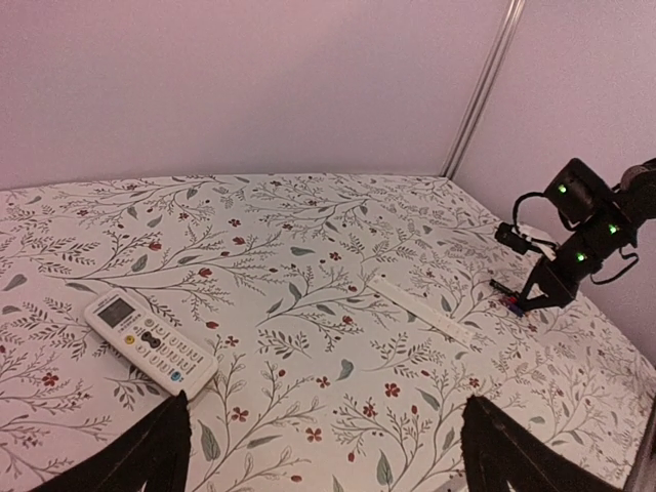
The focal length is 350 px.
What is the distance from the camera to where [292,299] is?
1.235ft

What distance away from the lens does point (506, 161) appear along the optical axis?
0.766 meters

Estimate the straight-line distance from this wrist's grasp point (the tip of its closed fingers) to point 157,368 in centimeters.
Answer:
20.3

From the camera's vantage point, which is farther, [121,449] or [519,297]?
[519,297]

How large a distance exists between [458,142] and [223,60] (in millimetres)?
639

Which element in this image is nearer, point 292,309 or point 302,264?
point 292,309

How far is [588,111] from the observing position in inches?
22.41

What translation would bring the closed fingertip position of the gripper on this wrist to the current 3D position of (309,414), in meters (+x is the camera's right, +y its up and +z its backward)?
(-0.014, -0.094, -0.177)

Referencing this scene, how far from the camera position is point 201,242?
411 mm

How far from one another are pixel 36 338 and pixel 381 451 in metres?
0.324

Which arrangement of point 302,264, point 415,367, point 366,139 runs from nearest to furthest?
point 415,367, point 302,264, point 366,139

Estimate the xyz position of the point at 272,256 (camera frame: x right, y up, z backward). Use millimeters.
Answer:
(-65, -19, -425)

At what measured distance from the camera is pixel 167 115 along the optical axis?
46.2cm

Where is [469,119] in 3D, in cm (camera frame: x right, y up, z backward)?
(37.3, 31.4, -81.1)

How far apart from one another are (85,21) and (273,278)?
41.8cm

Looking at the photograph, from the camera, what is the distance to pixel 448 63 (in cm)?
67.5

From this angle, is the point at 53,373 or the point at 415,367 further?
the point at 415,367

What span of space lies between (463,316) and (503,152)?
0.536 meters

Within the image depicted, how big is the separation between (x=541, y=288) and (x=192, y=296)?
43.5cm

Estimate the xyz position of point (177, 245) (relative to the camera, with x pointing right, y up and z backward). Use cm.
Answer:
(-17.6, -0.5, -39.4)

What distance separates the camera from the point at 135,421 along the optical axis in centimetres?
21.8

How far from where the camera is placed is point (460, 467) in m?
0.251

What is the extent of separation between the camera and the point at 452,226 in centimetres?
63.5

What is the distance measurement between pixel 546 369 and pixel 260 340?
369 millimetres

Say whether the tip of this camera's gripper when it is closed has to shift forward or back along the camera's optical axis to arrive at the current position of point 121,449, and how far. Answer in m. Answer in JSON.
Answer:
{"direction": "back", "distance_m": 0.033}

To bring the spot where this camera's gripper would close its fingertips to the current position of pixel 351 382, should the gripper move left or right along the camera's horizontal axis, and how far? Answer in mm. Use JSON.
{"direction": "right", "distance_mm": 24}

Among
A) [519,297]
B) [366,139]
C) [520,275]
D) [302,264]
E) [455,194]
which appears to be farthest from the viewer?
[455,194]
